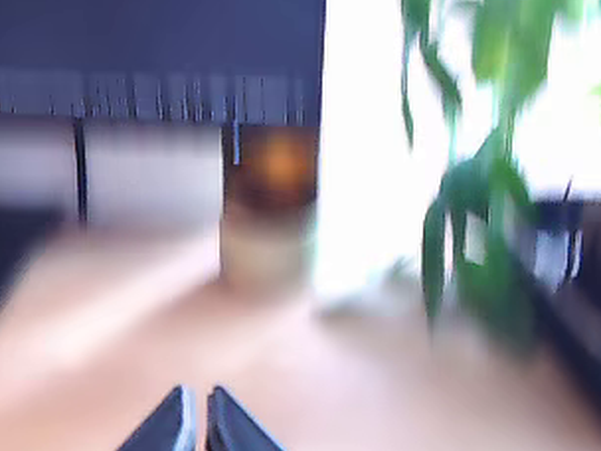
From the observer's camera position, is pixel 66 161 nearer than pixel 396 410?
No

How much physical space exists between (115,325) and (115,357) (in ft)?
0.096

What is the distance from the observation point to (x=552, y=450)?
1.341ft

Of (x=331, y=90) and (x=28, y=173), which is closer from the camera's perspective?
(x=331, y=90)

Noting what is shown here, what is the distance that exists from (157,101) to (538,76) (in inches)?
7.69

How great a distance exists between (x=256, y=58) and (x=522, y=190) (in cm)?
17.6

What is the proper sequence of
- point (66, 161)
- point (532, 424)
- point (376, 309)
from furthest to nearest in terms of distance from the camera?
point (66, 161), point (376, 309), point (532, 424)

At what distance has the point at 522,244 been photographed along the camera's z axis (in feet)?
1.709

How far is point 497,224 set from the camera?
0.513 m

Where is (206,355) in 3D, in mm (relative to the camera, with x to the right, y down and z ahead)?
(-48, 67, 461)

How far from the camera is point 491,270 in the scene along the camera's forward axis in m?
0.509

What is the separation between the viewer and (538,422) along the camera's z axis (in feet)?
1.398

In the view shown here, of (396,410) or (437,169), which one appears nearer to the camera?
(396,410)

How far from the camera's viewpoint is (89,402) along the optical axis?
1.381 feet

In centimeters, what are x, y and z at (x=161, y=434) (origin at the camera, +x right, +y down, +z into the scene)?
(-1.7, 2.6, 11.0)

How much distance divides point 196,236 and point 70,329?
0.428 feet

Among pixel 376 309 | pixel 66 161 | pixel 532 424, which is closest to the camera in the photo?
pixel 532 424

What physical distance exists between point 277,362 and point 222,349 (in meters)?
0.031

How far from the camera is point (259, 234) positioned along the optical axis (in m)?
0.524

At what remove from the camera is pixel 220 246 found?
0.543 metres

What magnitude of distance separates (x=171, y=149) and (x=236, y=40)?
17.4cm

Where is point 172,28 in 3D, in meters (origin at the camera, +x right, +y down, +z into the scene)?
(-0.063, -0.098, 0.440)

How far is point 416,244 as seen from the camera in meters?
0.580
